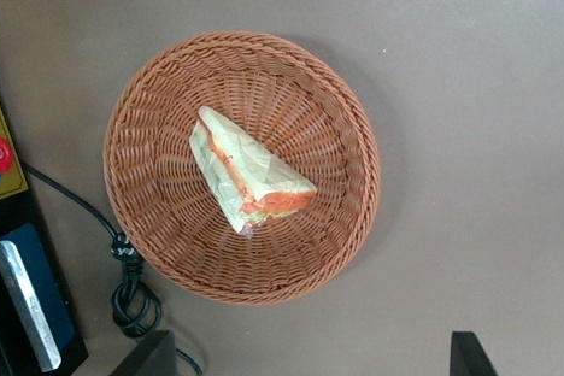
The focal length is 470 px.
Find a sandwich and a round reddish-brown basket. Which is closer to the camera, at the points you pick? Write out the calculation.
Sandwich: at (251, 171), depth ≈ 43.8 cm
Round reddish-brown basket: at (157, 244), depth ≈ 52.4 cm
Compare the depths: 43.8 < 52.4
Closer to the camera: sandwich
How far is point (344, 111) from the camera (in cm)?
47.8
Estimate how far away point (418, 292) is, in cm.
57.0
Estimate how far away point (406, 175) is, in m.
0.534
